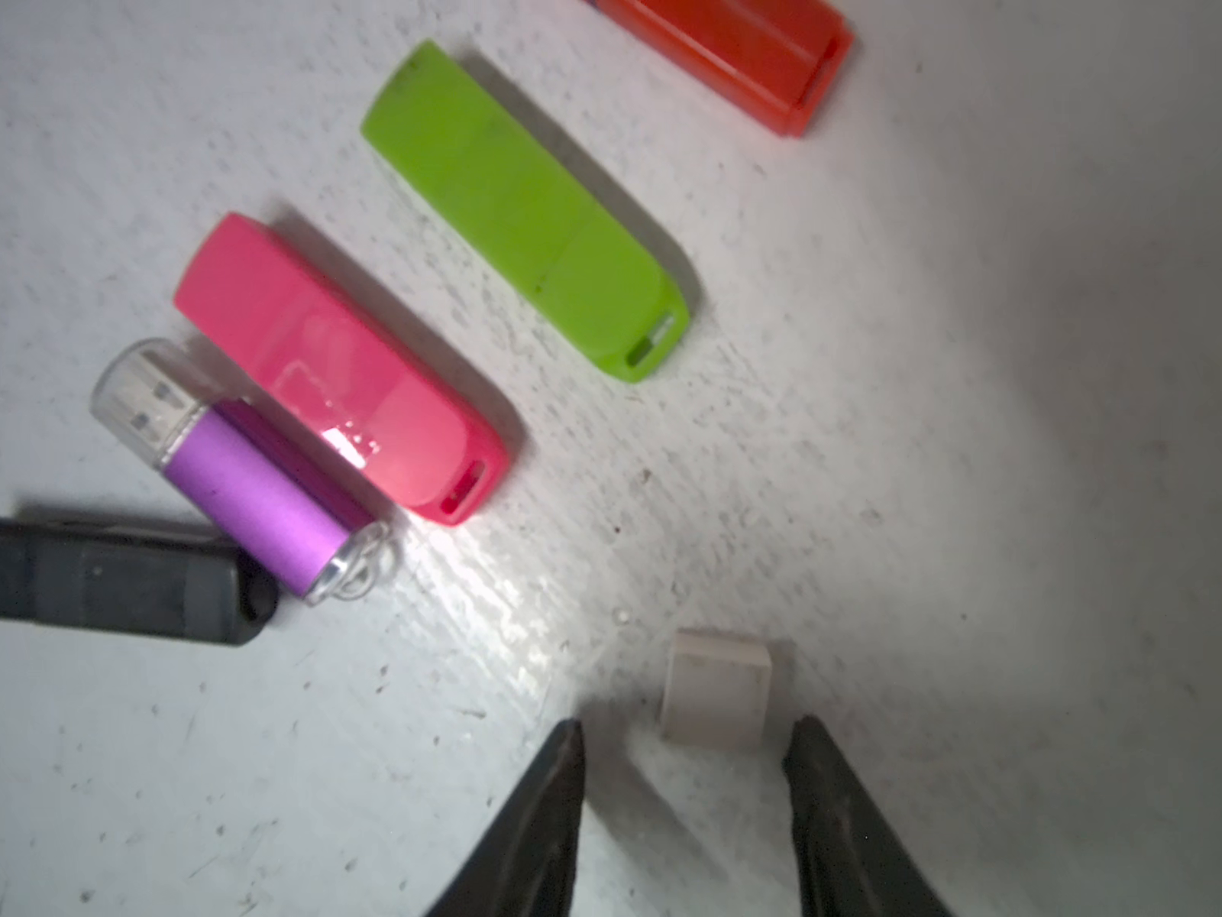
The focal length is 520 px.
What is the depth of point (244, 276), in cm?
8.2
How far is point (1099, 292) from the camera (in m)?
0.088
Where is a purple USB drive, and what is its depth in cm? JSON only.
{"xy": [198, 437], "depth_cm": 8.5}
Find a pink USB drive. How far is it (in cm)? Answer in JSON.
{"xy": [259, 300], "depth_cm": 8.2}
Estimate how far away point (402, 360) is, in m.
0.083
